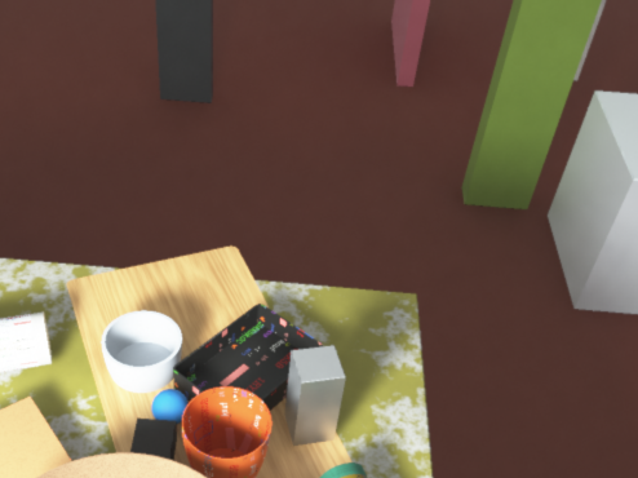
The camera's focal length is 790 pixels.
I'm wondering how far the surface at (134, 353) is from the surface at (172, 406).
131 millimeters
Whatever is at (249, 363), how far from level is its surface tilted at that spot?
0 deg
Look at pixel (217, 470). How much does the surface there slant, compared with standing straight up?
4 deg
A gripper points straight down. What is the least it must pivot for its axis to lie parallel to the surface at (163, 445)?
90 deg
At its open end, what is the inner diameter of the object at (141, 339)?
89 millimeters
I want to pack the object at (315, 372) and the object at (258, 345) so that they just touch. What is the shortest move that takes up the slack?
16 millimeters
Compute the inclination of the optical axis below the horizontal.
40 deg
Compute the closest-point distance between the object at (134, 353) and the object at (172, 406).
21 millimeters
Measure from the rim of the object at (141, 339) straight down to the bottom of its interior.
48 millimeters
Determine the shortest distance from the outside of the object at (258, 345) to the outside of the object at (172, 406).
11 millimeters
